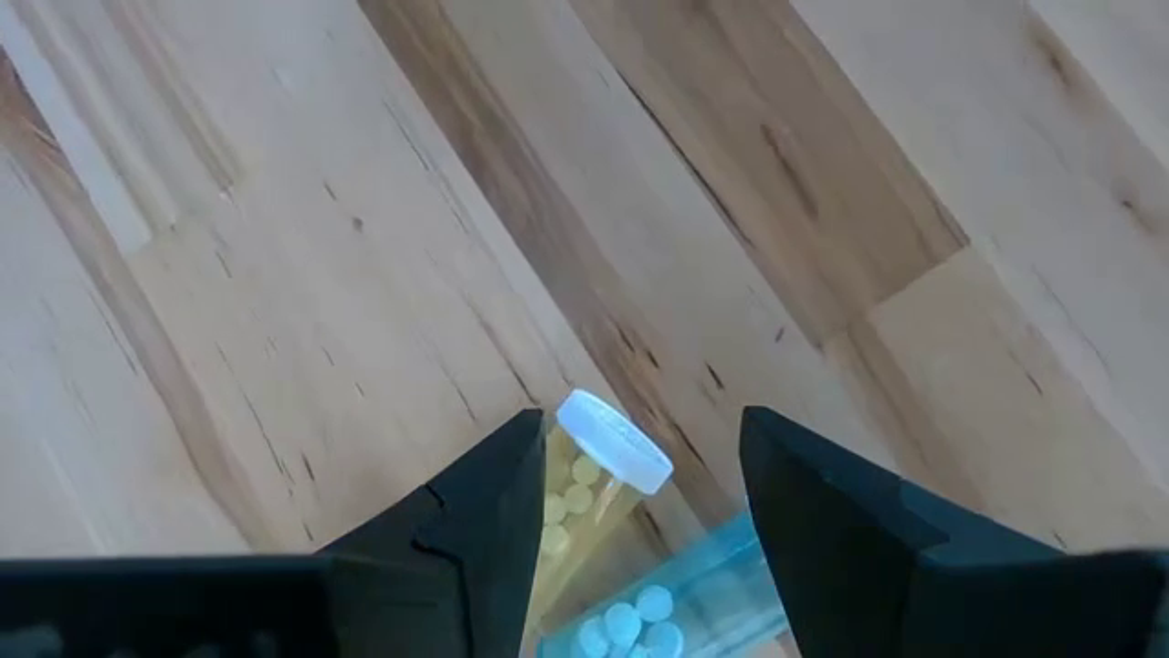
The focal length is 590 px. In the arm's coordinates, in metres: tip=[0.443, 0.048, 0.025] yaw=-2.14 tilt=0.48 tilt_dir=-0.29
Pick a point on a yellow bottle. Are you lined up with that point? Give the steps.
Yellow bottle: pixel (583, 485)
Going straight down, the gripper lands at: (659, 422)
Gap right in the picture ≈ -0.019 m
Gap up in the picture ≈ -0.015 m
Picture right, in the arm's axes = (cos(yaw), sin(yaw)) = (cos(-2.14), sin(-2.14)) = (-0.539, -0.842)
Picture up, in the arm's axes = (-sin(yaw), cos(yaw)) = (0.842, -0.539)
Move = gap right · picture right + gap up · picture up = -0.019 · (-0.539, -0.842) + (-0.015) · (0.842, -0.539) = (-0.002, 0.024) m
Goal = tip + move = (0.443, 0.048) + (-0.002, 0.024) = (0.441, 0.072) m
Length of the move = √((-0.002)² + 0.024²) = 0.024 m
Lined up (within 0.02 m)? 0.024 ≥ 0.02, so no
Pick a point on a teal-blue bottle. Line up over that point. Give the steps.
Teal-blue bottle: pixel (667, 600)
Going straight down, the gripper lands at: (659, 422)
Gap right in the picture ≈ 0.001 m
Gap up in the picture ≈ -0.039 m
Picture right, in the arm's axes = (cos(yaw), sin(yaw)) = (cos(-2.14), sin(-2.14)) = (-0.539, -0.842)
Picture up, in the arm's axes = (-sin(yaw), cos(yaw)) = (0.842, -0.539)
Move = gap right · picture right + gap up · picture up = 0.001 · (-0.539, -0.842) + (-0.039) · (0.842, -0.539) = (-0.033, 0.020) m
Goal = tip + move = (0.443, 0.048) + (-0.033, 0.020) = (0.410, 0.068) m
Length of the move = √((-0.033)² + 0.020²) = 0.039 m
Lined up already (within 0.02 m)? 0.039 ≥ 0.02, so no
